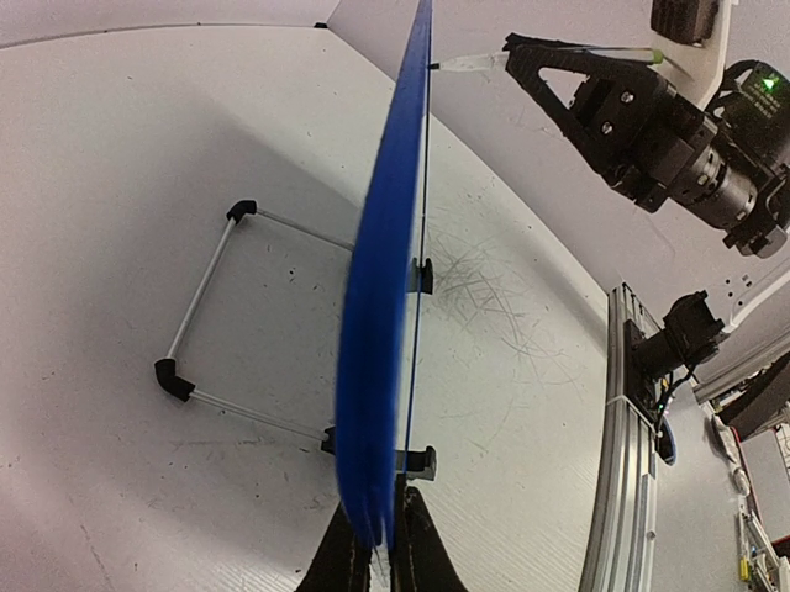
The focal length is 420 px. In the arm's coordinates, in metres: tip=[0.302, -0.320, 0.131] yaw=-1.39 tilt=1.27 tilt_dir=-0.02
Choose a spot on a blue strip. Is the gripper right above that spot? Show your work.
Blue strip: pixel (374, 311)
Spot straight below the gripper: (245, 547)
Error right in the image: about -0.037 m (as if seen from straight overhead; perspective puts the point's pixel right of the landing spot)
Error up in the image: about 0.005 m
Image right, in the arm's axes = (cos(yaw), sin(yaw)) = (cos(-1.39), sin(-1.39)) = (0.180, -0.984)
Image up, in the arm's axes = (-sin(yaw), cos(yaw)) = (0.984, 0.180)
Move = error right * image right + error up * image up = -0.037 * (0.180, -0.984) + 0.005 * (0.984, 0.180) = (-0.002, 0.037) m
Goal = tip + move = (0.302, -0.320) + (-0.002, 0.037) = (0.300, -0.283) m
Distance to move = sqrt((-0.002)^2 + 0.037^2) = 0.037 m
Lined up (within 0.02 m)? 0.037 >= 0.02, so no
